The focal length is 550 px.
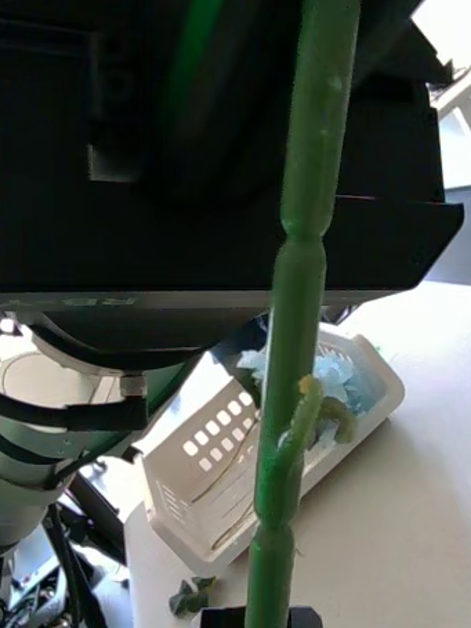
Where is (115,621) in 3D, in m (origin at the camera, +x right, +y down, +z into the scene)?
(-0.420, 1.072, 1.817)

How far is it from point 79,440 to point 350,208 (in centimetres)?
23.1

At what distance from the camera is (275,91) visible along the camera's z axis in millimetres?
75

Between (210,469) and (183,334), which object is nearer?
(183,334)

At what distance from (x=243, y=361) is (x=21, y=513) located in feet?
1.726

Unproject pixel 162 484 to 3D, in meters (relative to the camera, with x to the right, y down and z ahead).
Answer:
(-0.113, 0.265, 0.826)

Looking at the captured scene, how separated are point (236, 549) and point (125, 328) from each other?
0.602 metres

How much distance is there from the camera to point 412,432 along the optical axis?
0.671 meters

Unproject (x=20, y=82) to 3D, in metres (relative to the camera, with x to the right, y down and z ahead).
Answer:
(-0.035, -0.038, 0.092)

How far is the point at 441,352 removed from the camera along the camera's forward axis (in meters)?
0.775

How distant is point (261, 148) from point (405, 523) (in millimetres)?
558

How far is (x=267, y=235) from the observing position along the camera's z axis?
0.338 feet

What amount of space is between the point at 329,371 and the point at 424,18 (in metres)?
2.613

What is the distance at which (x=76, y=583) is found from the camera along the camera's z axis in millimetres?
1253

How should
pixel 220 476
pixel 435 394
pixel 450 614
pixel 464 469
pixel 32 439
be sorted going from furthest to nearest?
pixel 220 476 → pixel 435 394 → pixel 464 469 → pixel 450 614 → pixel 32 439

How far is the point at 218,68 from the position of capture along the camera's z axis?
0.071 meters

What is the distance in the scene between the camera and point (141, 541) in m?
0.905

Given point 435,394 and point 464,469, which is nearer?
point 464,469

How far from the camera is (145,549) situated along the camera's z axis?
87.2 centimetres

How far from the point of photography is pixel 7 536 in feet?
1.164

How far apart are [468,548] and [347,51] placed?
0.529m

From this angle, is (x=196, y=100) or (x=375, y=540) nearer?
(x=196, y=100)

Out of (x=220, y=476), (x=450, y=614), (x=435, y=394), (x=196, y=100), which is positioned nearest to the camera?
(x=196, y=100)
